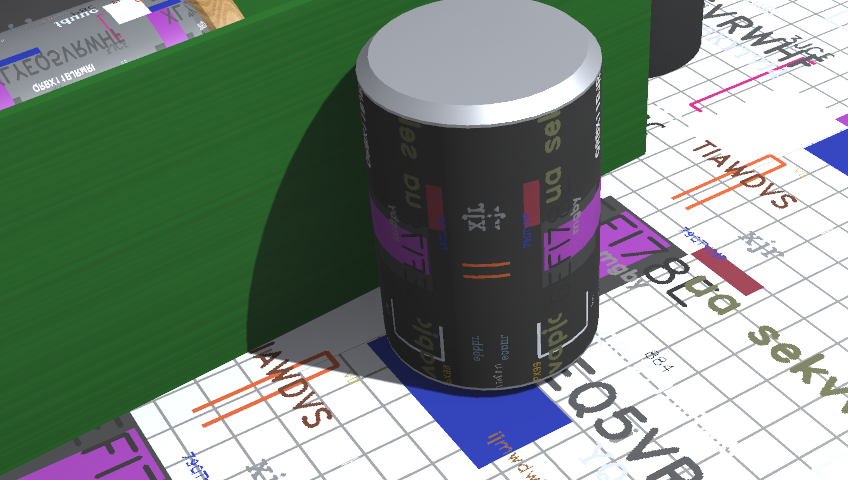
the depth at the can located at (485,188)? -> 38.9 centimeters.
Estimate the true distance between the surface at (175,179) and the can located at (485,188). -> 9.7 centimeters.
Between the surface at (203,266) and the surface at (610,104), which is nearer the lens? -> The surface at (203,266).
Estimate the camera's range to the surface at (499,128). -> 37.7 centimeters.
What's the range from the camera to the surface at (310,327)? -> 47.5 centimeters.
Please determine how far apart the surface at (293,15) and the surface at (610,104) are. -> 15.6 centimeters.
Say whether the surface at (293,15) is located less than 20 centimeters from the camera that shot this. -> No.
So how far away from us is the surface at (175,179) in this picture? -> 41.4 centimeters.
